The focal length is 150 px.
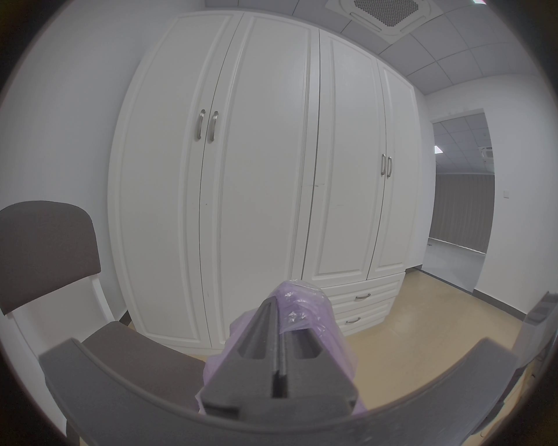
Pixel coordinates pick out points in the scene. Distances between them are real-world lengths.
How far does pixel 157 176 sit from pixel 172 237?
217 mm

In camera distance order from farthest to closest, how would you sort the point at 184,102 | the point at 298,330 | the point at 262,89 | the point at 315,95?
the point at 315,95, the point at 262,89, the point at 184,102, the point at 298,330

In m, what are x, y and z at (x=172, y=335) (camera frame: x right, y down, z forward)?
(-0.505, 0.535, 0.519)

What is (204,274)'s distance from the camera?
0.509m

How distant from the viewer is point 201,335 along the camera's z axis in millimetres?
551

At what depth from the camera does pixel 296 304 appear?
3.01 inches

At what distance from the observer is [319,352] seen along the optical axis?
4.8 centimetres

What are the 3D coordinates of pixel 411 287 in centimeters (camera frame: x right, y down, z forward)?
(159.8, 76.9, 134.7)

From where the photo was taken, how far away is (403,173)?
66.4 cm

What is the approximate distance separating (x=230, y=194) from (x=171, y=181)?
210 mm

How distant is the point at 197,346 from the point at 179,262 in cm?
47.6

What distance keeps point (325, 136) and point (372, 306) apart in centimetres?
99.5

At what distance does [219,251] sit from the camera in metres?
0.509

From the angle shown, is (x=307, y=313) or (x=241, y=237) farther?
(x=241, y=237)

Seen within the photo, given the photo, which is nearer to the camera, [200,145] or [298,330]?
[298,330]

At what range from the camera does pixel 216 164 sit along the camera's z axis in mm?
455

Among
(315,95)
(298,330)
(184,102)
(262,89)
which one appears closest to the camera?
(298,330)

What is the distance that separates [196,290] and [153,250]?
8.83 inches

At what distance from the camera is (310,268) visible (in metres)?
0.612

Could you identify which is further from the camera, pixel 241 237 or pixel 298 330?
pixel 241 237

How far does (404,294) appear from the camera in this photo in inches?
48.35

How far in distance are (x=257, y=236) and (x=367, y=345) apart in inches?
38.75

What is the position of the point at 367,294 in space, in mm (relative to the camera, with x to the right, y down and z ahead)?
(509, 407, 738)
